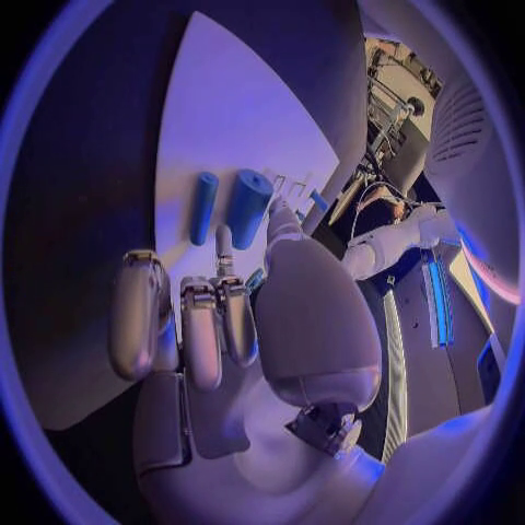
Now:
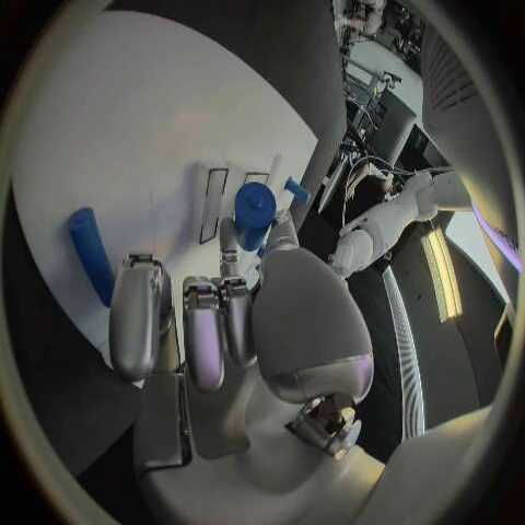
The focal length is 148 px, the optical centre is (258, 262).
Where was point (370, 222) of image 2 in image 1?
[375, 239]
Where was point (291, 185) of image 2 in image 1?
[315, 195]
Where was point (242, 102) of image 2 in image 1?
[299, 134]
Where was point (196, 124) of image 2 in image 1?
[274, 144]
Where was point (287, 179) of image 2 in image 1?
[312, 190]
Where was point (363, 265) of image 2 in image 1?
[364, 275]
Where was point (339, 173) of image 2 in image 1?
[353, 190]
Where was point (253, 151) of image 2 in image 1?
[297, 166]
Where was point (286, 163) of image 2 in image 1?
[314, 177]
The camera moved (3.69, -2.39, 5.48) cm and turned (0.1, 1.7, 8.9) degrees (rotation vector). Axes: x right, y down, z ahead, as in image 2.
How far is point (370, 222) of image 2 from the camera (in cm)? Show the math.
In image 1: (375, 239)
Lens distortion: too large to triangulate
Depth by eye ≈ 32.2 cm
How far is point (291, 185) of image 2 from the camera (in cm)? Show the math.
In image 1: (315, 195)
Lens distortion: too large to triangulate
Depth by eye ≈ 22.2 cm
